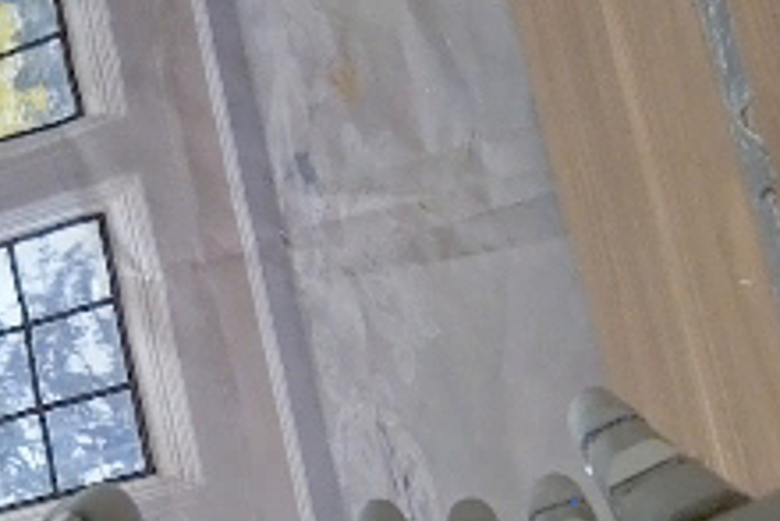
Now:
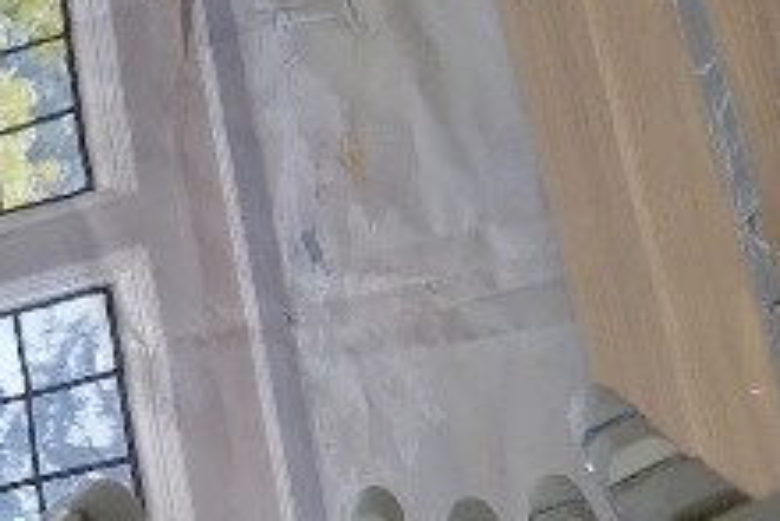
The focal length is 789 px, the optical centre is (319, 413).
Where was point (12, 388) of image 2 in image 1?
[10, 319]
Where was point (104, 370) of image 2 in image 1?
[101, 298]
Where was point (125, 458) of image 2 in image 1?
[126, 384]
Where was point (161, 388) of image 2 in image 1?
[159, 314]
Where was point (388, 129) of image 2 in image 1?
[379, 46]
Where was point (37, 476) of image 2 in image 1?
[39, 405]
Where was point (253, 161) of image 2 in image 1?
[244, 83]
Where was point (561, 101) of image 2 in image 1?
[554, 9]
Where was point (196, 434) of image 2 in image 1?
[197, 359]
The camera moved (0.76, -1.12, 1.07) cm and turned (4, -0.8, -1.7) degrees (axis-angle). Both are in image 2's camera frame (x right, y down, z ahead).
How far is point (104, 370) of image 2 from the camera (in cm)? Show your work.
In image 1: (101, 298)
Lens distortion: small, but non-square pixels can throw off triangulation
Depth ≈ 54.5 cm
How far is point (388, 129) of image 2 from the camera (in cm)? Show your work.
In image 1: (379, 46)
Lens distortion: small, but non-square pixels can throw off triangulation
Depth ≈ 54.5 cm
